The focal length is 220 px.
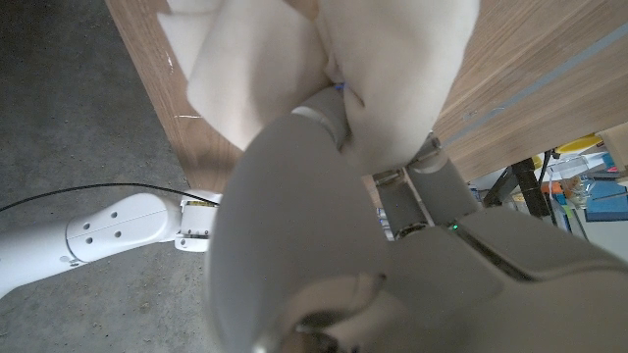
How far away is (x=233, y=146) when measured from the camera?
0.371 meters

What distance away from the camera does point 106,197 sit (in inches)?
25.47

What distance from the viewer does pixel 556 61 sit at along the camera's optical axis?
0.251 m

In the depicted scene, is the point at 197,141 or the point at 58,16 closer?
the point at 197,141

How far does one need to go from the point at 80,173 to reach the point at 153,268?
33.3 centimetres

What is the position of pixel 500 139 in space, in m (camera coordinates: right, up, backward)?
(0.352, 0.083, -0.412)

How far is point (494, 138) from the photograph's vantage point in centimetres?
40.7

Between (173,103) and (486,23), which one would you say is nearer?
(486,23)

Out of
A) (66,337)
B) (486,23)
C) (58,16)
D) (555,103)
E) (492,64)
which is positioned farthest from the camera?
(58,16)

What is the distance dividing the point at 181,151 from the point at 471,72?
44.0 cm

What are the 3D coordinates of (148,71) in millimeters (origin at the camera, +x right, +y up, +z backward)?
(-175, 113, -229)

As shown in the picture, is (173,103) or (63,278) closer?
(173,103)

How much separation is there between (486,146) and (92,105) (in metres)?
1.082

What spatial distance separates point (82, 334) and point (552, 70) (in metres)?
1.061

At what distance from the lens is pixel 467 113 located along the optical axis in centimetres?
33.0

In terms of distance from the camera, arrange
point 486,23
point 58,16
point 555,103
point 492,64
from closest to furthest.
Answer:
point 486,23
point 492,64
point 555,103
point 58,16

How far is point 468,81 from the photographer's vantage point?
0.891ft

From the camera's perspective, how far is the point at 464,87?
0.915 feet

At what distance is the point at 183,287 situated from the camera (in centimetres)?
65.8

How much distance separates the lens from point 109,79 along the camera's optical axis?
712 millimetres

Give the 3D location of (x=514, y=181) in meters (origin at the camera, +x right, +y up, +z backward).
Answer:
(0.543, 0.014, -0.591)

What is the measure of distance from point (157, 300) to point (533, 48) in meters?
0.910

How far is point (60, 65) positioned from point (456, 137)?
112.0 cm
